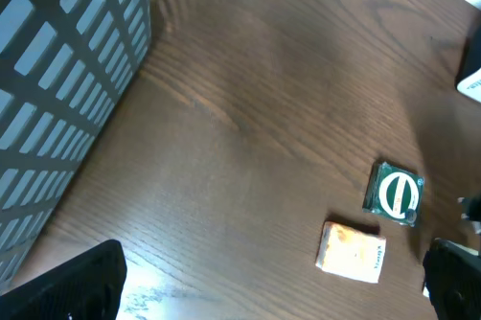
1. The orange box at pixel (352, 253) — how far ahead of the fingertips along the approach axis (millimeters)?
192 mm
2. Determine the axial distance between the fingertips and the green round-logo packet. [millimeters]
247 mm
3. Estimate how far the green round-logo packet sits to the left or right of the gripper tips. [millimeters]
right by 153 mm
4. sideways offset the orange box vs gripper
[millimeters]
right by 90 mm
